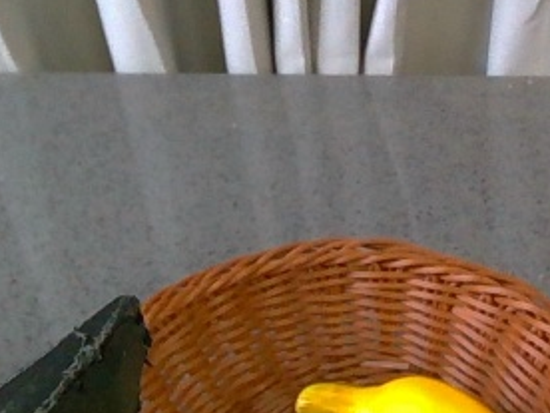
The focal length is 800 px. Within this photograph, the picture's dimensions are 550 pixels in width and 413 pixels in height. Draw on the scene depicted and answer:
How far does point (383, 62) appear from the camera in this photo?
2.042 feet

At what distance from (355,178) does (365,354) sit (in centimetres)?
17.4

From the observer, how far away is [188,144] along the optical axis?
580 mm

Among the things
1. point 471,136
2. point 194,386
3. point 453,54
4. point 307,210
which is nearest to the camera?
point 194,386

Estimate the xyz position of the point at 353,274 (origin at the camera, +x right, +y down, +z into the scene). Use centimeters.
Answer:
(3.6, 3.1, 36.5)

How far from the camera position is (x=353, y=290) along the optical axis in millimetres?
367

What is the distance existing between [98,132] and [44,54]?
15.3 cm

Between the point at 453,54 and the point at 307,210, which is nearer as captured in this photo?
the point at 307,210

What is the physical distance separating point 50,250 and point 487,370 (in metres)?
0.28

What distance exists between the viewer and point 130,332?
3.89 inches

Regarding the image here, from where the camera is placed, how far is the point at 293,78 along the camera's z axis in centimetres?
64.7

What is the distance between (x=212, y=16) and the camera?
0.66 m

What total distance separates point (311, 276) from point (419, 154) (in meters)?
0.20

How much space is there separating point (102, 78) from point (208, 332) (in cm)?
37.1

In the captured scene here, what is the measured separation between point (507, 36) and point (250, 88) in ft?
0.68

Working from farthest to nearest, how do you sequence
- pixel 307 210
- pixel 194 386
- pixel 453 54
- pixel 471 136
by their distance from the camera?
pixel 453 54 → pixel 471 136 → pixel 307 210 → pixel 194 386

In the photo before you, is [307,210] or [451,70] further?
[451,70]

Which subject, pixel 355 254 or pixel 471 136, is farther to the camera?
pixel 471 136

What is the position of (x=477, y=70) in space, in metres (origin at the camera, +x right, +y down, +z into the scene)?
(0.166, -0.111, 0.632)

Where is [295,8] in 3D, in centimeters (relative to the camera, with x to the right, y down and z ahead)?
(1.6, -15.2, 60.8)

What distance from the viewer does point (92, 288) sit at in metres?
0.47

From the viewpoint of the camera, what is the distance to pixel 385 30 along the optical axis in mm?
600

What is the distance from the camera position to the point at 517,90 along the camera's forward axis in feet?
1.96
